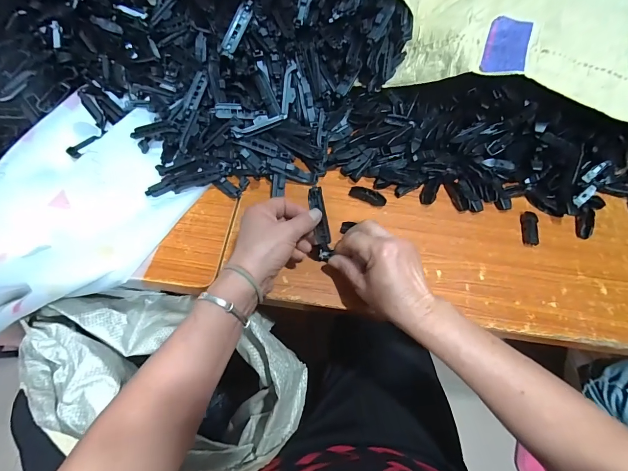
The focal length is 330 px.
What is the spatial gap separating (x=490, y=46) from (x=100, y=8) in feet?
1.989

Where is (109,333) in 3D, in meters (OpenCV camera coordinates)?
(-0.298, 0.143, 0.480)

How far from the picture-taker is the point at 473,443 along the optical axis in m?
0.571

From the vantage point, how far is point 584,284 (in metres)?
0.427

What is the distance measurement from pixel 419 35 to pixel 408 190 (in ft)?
0.767

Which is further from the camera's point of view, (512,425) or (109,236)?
(109,236)

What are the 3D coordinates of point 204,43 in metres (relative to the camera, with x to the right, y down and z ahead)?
(-0.176, -0.308, 0.528)

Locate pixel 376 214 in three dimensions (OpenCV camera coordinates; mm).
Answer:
(88, -30, 463)

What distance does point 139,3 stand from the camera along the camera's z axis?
0.579 meters

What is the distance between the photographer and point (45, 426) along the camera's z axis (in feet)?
1.207

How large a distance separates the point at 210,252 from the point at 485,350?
32.9cm

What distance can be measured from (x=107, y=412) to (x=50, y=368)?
0.285 m

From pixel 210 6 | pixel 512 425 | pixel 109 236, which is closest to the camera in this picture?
pixel 512 425

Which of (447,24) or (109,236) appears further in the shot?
(447,24)

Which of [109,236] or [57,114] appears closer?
[109,236]

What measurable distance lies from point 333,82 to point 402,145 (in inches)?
5.63

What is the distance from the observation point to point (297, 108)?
1.551ft

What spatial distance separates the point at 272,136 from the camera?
469 mm

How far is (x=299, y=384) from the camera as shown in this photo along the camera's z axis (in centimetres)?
45.2

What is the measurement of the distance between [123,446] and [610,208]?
0.654m

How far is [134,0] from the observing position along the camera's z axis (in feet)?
1.893

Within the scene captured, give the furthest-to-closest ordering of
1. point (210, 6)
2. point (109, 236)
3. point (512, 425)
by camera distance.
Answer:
point (210, 6)
point (109, 236)
point (512, 425)

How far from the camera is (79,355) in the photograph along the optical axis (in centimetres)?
43.1
